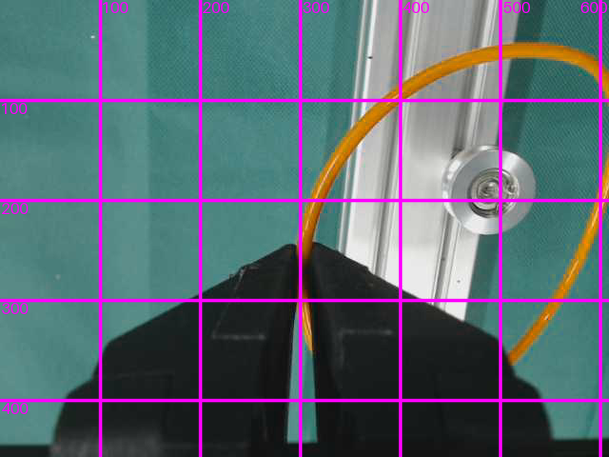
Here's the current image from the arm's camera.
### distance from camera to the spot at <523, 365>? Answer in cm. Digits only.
33.7

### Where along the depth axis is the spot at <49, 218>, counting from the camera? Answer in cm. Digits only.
28.8

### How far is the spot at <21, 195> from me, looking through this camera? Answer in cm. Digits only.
28.3

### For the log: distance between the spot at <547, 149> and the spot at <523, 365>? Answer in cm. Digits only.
11.9

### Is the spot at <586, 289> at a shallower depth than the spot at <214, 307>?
Nope

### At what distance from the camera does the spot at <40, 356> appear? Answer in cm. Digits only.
31.2

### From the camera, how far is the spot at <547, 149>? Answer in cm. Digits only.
29.5

